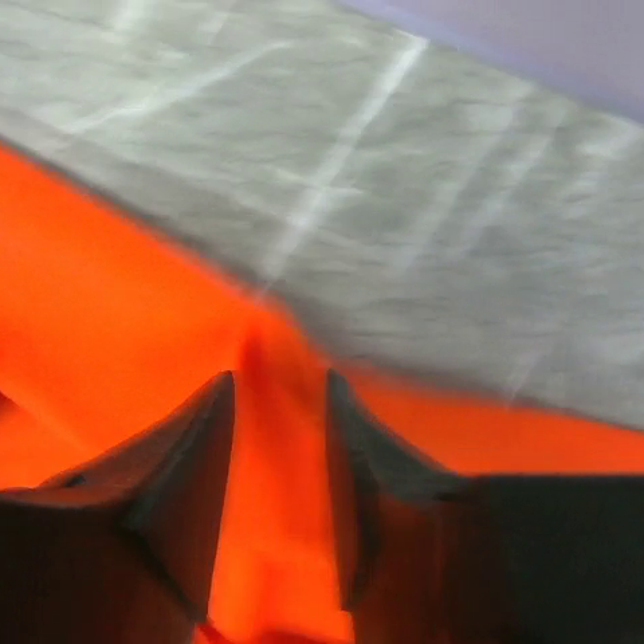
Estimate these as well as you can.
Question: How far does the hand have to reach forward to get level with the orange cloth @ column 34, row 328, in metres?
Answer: 0.041 metres

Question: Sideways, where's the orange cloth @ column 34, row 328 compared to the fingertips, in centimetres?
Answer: 9.3 centimetres to the left

